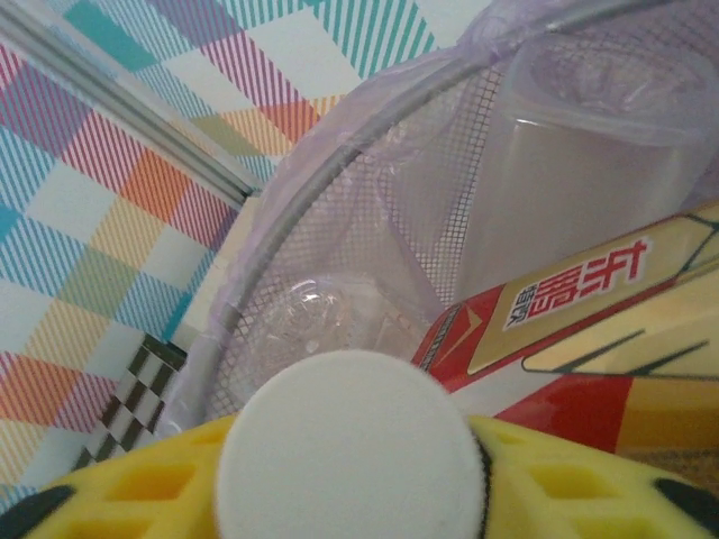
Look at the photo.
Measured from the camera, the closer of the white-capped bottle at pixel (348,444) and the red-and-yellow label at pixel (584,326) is the white-capped bottle.
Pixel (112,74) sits 58.8 cm from the camera.
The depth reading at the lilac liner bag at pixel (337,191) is 16.7 cm.
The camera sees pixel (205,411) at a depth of 15.1 cm.
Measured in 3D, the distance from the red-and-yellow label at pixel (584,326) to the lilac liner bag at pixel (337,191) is 10.1 cm.
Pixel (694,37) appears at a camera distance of 13.4 cm.
